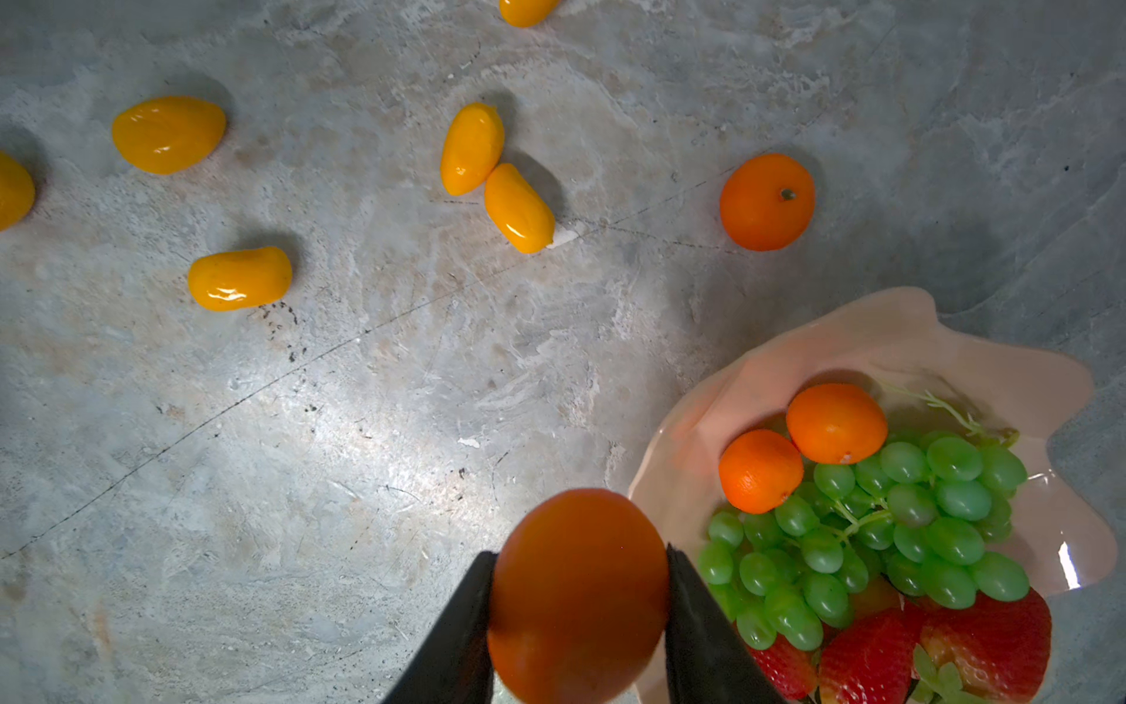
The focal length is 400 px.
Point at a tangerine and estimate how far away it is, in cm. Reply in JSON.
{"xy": [580, 575], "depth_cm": 7.7}
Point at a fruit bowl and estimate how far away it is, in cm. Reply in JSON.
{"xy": [881, 343], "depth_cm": 18.0}
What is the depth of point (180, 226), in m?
0.180
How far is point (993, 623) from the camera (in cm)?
17.3
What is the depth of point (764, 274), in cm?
21.7
